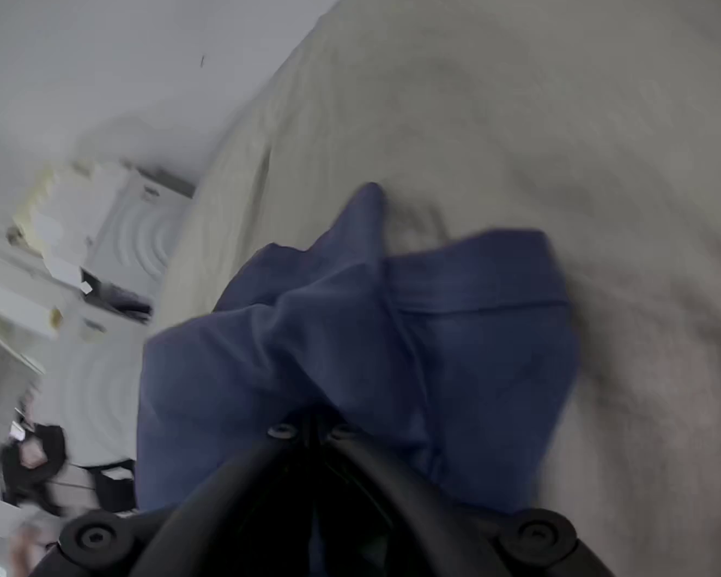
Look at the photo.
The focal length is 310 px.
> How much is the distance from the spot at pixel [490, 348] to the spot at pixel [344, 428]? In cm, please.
4.9 centimeters
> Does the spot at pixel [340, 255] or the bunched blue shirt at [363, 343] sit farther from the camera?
the spot at pixel [340, 255]
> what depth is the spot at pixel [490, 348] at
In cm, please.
8.7 centimeters
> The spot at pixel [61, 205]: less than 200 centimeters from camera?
yes
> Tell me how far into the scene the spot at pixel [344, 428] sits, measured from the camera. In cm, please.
8.8 centimeters
